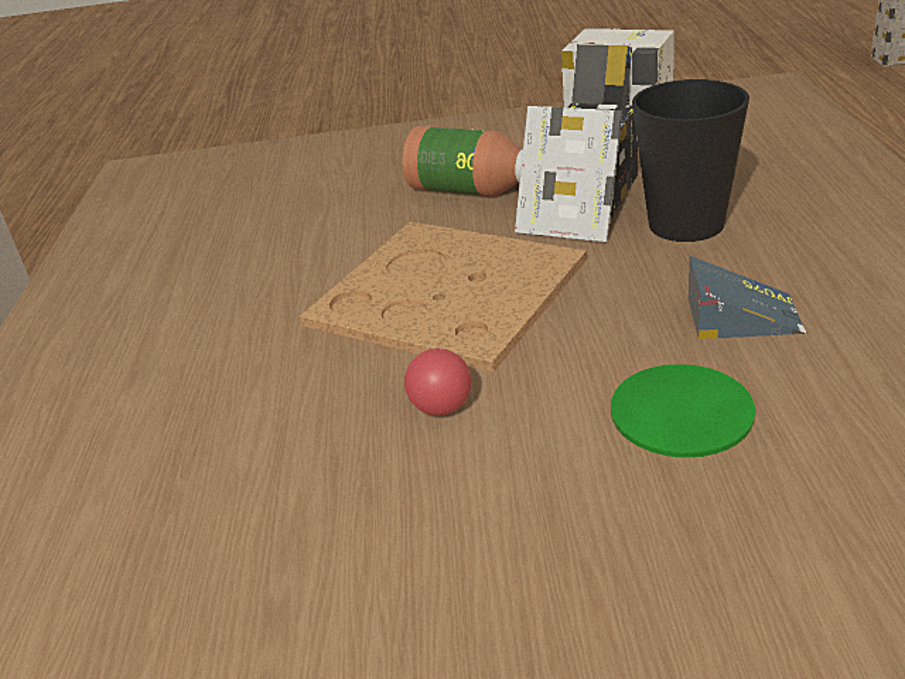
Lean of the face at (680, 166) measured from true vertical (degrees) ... 7
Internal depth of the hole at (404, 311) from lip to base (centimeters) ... 0.3
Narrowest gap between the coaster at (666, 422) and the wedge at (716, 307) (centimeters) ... 3.5
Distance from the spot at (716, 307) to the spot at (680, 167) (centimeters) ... 13.6
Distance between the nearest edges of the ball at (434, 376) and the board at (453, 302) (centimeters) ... 2.7
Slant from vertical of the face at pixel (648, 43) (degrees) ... 90
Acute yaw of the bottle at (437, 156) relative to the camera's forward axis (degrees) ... 61
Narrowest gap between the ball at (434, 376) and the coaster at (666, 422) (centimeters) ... 8.8
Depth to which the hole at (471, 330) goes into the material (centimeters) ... 0.5
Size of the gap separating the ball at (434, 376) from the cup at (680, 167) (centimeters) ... 23.8
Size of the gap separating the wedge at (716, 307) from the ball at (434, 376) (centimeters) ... 16.1
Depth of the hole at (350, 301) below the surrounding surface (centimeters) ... 0.5
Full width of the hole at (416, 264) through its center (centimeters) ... 4.9
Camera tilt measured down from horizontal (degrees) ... 34
